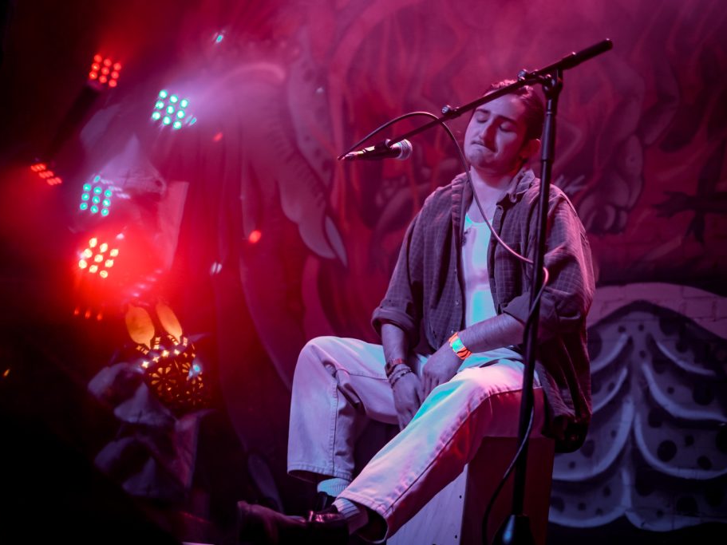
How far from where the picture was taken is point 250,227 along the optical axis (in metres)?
3.78

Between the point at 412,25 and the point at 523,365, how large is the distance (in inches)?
92.4

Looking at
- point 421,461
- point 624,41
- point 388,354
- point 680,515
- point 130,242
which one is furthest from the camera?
point 130,242

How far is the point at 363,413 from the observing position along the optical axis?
201 cm

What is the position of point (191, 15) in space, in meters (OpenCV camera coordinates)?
(-1.04, -1.55, 4.00)

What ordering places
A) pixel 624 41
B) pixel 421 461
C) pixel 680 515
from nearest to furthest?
pixel 421 461, pixel 680 515, pixel 624 41

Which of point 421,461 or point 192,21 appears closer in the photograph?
point 421,461

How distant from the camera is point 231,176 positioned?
3.87 m

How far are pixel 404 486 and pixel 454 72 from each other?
8.28ft

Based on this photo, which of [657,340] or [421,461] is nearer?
[421,461]

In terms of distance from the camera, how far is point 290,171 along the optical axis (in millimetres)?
3789

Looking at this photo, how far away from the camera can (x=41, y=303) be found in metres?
3.39

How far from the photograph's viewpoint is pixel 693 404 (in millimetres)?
2677

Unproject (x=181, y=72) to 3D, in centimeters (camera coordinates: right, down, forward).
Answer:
(-109, -120, 398)

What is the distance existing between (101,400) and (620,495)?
249 centimetres

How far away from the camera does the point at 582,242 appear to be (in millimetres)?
1964

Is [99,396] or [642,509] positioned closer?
[642,509]

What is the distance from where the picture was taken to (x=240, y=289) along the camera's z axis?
3.71 meters

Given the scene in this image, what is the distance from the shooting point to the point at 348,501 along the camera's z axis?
58.5 inches

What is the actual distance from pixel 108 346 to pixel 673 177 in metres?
2.86

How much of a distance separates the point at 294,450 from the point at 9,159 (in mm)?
2644

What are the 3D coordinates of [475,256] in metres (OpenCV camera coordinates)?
(0.36, -0.05, 2.13)

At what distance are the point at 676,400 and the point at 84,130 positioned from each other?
338 centimetres
